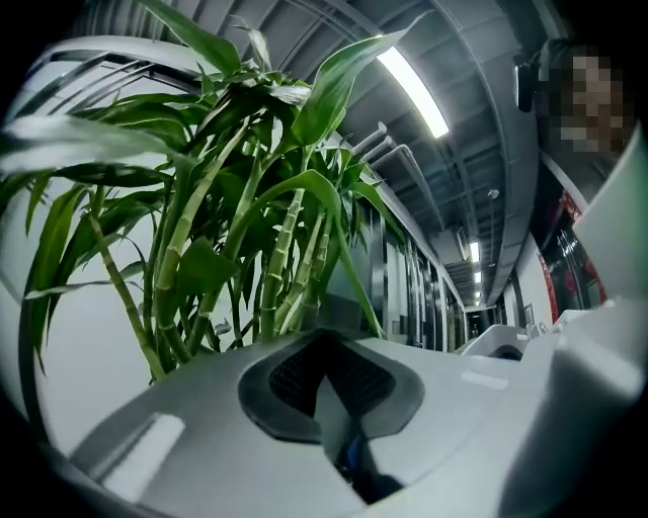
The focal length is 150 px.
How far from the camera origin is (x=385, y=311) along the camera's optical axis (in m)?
1.130

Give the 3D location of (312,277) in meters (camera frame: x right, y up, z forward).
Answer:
(-0.018, -0.034, 0.246)

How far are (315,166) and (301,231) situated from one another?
123mm

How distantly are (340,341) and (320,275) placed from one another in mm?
161

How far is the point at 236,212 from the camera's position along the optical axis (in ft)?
0.511

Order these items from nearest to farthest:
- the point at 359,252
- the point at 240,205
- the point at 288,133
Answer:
the point at 240,205 → the point at 288,133 → the point at 359,252

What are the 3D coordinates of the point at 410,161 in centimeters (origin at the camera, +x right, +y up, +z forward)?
(102.2, 112.0, 148.3)

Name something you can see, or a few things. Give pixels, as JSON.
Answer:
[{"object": "stems", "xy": [272, 264]}, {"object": "ceiling", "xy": [476, 91]}]

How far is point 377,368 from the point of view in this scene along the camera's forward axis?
64 mm

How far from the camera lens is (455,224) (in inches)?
93.82

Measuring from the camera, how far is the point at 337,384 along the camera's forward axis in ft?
0.297

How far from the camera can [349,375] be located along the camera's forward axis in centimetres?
8.1

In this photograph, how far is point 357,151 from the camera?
1.506 m

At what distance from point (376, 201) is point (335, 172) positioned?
114 mm

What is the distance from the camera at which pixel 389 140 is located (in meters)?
1.333

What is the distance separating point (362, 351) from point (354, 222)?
32.0 centimetres

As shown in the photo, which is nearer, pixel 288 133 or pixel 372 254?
pixel 288 133

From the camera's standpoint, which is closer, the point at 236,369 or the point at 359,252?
the point at 236,369
